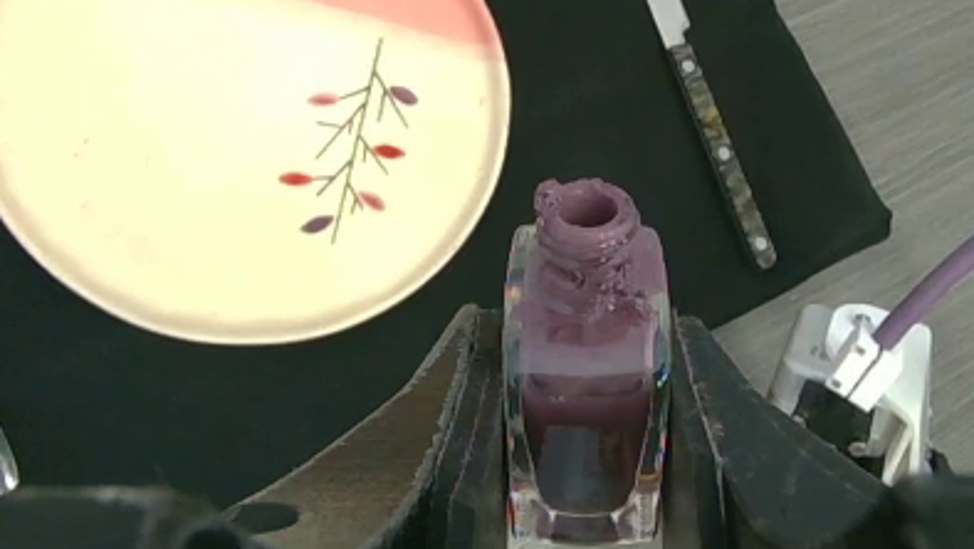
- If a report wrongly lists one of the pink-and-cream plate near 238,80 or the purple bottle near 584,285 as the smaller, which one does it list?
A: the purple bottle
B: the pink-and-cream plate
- B
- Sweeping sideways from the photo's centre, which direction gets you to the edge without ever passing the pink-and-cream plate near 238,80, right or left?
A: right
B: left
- A
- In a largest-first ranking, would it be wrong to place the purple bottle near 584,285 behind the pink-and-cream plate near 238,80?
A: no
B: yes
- A
